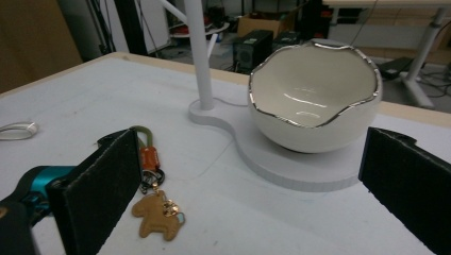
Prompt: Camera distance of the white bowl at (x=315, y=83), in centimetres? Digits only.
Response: 28.8

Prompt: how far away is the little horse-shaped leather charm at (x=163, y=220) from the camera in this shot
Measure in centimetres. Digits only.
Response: 21.5

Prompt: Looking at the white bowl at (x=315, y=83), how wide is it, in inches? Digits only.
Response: 4.9

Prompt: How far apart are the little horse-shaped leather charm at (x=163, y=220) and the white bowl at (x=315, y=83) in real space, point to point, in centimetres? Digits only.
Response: 23.3

